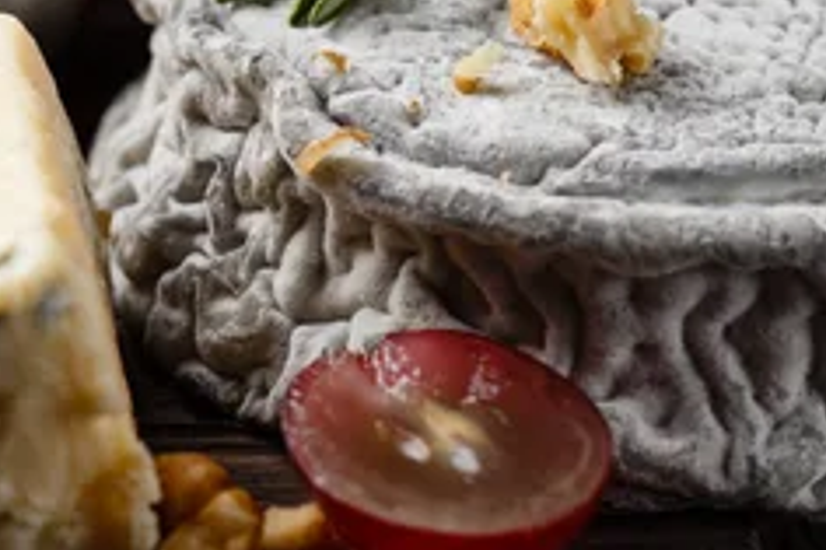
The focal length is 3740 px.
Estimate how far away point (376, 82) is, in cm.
29.3
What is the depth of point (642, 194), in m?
0.281
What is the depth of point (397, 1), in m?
0.307
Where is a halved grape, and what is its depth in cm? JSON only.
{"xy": [449, 457], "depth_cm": 27.4}
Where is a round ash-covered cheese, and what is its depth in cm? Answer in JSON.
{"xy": [705, 201], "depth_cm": 28.2}
